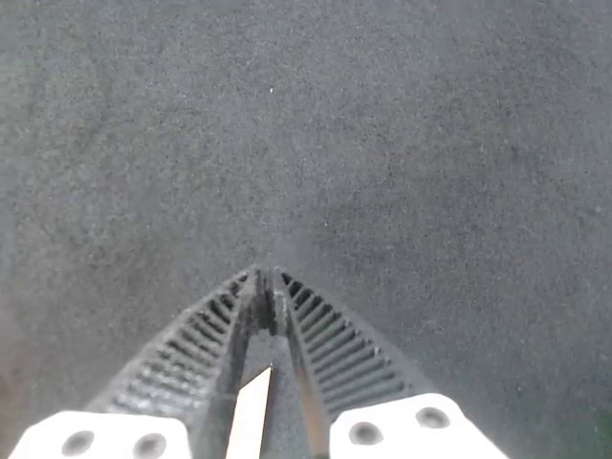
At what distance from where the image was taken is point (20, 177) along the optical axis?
169 millimetres

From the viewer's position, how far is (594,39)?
17.3 centimetres

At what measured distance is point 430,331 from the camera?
162mm

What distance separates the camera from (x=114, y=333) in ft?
0.531

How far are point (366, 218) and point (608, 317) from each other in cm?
9.7

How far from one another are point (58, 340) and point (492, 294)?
16.2 centimetres

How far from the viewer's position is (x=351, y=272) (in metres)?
0.164

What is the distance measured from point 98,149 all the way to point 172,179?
0.032 m

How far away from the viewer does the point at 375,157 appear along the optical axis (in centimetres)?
16.9

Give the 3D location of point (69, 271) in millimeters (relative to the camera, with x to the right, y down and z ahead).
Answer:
(-87, 18, 165)

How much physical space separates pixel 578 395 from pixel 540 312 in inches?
1.28

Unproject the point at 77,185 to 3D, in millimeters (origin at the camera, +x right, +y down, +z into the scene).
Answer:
(-86, -14, 169)

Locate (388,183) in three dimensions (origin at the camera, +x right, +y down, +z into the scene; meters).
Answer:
(0.034, -0.015, 0.168)

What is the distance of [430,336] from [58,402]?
0.139 metres

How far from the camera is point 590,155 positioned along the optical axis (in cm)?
16.8

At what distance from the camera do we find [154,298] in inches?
6.43

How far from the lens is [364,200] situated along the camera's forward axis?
16.7 cm

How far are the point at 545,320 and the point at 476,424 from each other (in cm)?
4.6
